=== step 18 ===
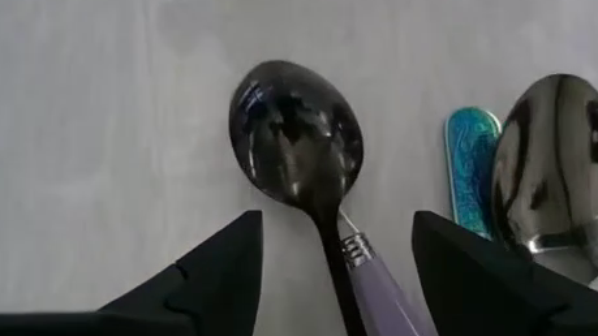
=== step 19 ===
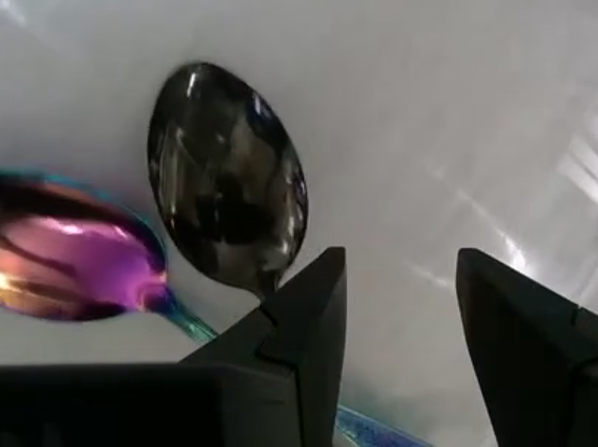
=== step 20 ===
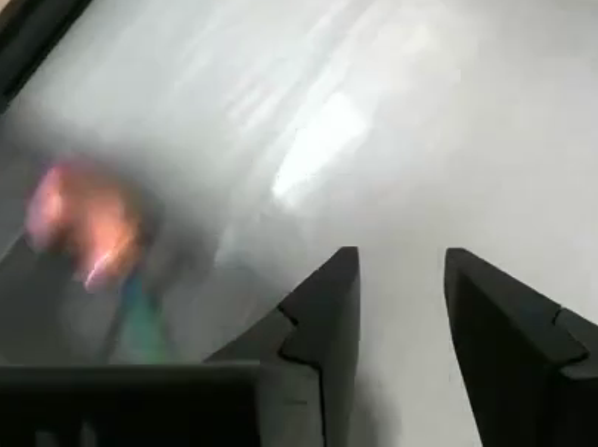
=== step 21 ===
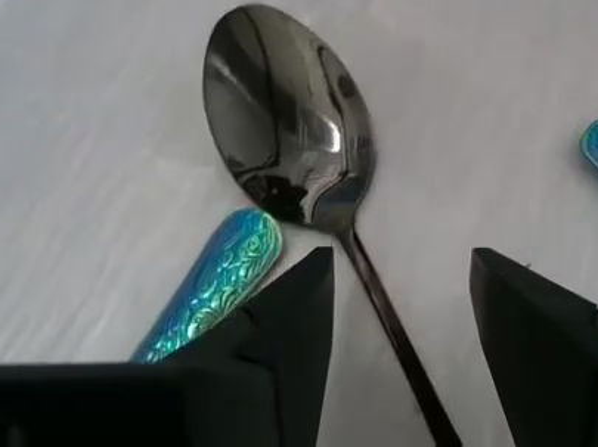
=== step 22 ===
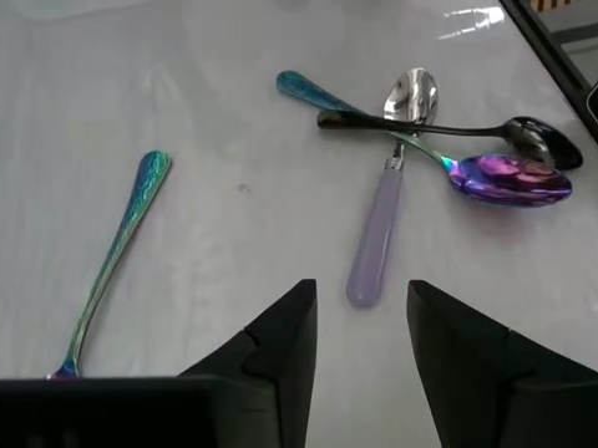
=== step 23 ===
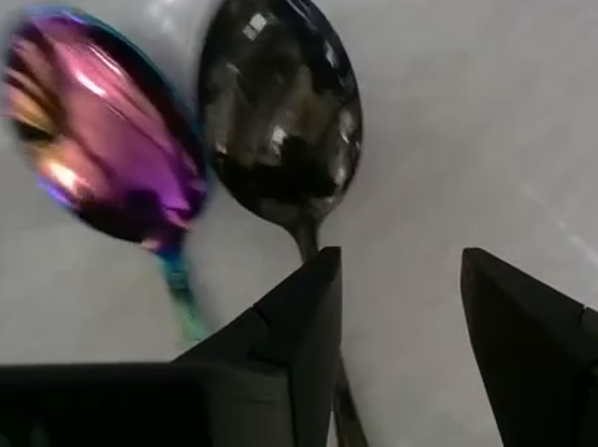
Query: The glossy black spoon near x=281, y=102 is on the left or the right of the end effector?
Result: left
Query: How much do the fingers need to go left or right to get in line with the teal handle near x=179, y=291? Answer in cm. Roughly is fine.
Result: left 7cm
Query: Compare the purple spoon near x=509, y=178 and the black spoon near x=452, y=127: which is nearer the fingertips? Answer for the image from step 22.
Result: the purple spoon
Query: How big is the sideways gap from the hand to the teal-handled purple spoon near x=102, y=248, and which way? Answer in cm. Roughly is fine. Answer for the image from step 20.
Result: left 15cm
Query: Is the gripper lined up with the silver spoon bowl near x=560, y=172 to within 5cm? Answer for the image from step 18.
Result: no
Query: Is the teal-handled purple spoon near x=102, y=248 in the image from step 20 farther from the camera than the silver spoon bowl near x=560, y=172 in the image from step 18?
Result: yes
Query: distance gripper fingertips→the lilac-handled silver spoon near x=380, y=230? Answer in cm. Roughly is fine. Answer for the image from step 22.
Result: roughly 15cm
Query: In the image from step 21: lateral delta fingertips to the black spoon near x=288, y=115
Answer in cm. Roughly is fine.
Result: left 3cm
